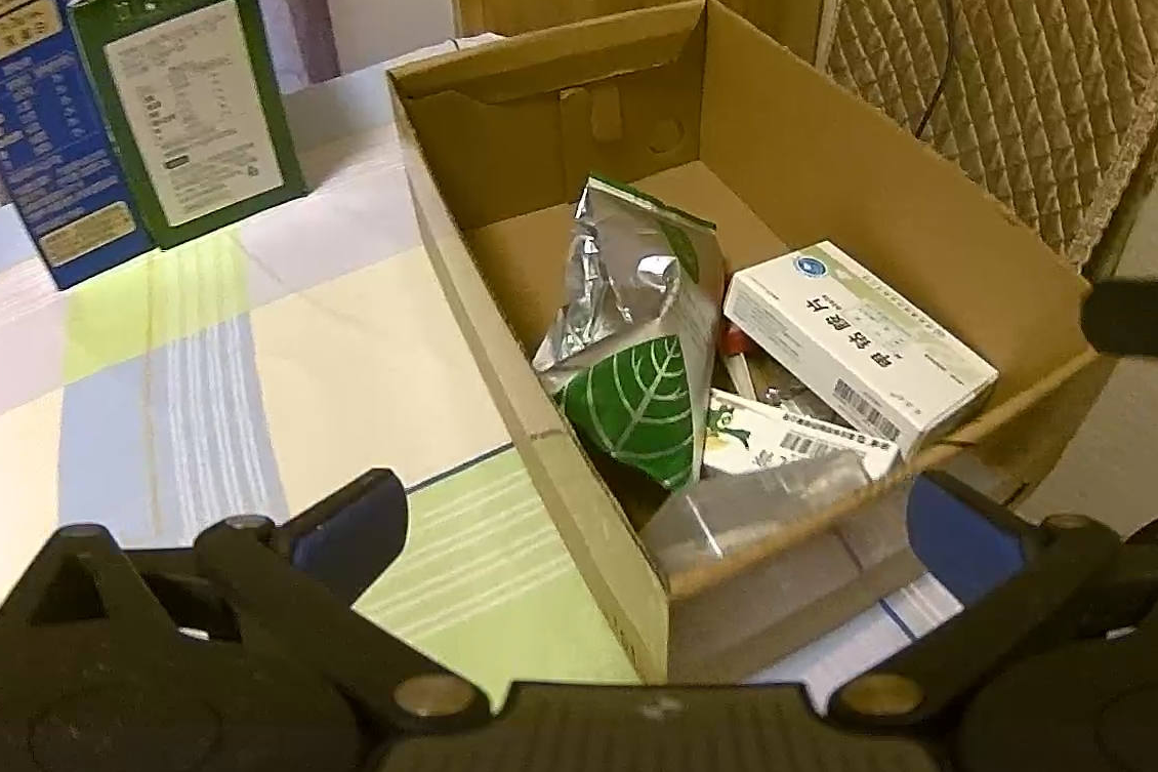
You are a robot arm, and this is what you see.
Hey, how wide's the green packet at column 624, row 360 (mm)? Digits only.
76
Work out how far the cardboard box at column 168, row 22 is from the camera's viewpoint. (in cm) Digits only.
39.0
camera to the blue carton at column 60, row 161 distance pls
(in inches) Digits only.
15.6
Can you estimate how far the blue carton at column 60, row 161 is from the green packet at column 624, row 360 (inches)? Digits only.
16.6
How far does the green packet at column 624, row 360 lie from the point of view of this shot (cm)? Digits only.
30.5
